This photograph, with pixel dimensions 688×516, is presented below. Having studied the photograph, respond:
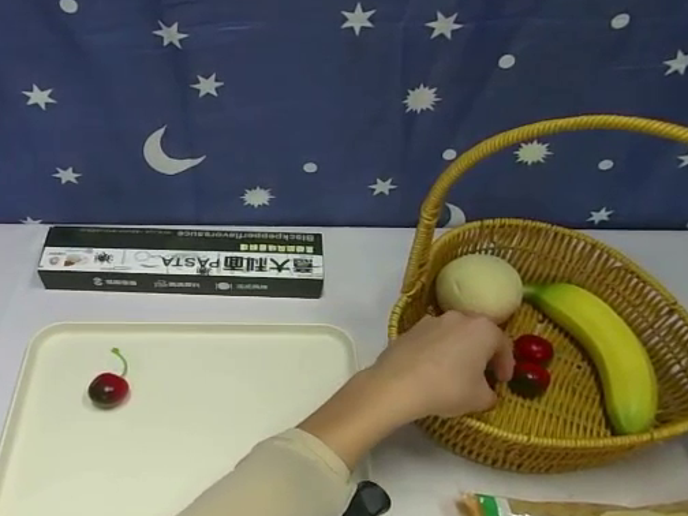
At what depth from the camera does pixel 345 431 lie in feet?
1.327

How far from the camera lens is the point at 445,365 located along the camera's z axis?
44.8cm

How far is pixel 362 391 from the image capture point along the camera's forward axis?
432 mm

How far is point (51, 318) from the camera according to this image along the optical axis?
59.2 cm

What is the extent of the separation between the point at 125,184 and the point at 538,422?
46.0 cm

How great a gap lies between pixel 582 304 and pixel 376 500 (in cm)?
29.9

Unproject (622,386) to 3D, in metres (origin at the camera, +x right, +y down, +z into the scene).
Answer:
(0.224, 0.118, 0.581)

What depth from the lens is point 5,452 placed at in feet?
1.629

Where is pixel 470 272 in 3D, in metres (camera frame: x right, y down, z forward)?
(0.110, 0.015, 0.614)

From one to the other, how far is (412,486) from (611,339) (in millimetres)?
221

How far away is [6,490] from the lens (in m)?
0.476

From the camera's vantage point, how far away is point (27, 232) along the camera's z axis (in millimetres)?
676

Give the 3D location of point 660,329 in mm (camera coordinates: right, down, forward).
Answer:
(268, 70, 617)

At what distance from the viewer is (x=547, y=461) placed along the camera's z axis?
52.7 cm

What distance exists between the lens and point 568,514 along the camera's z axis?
51.8cm

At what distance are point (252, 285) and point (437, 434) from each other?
8.93 inches

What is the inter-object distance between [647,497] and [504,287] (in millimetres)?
211
